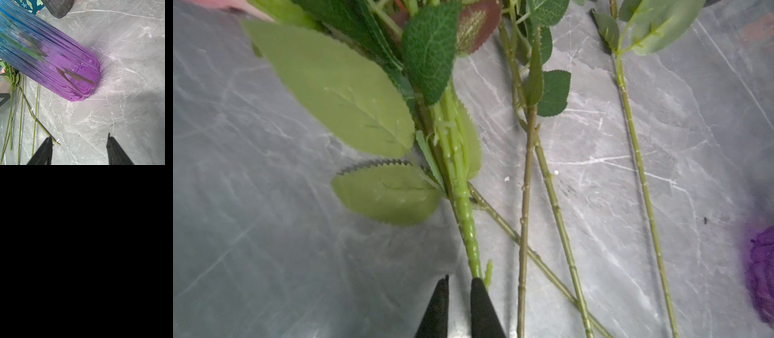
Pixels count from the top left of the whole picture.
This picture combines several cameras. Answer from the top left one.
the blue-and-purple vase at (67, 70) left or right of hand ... Left
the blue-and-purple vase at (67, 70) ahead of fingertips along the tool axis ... 9.3 centimeters
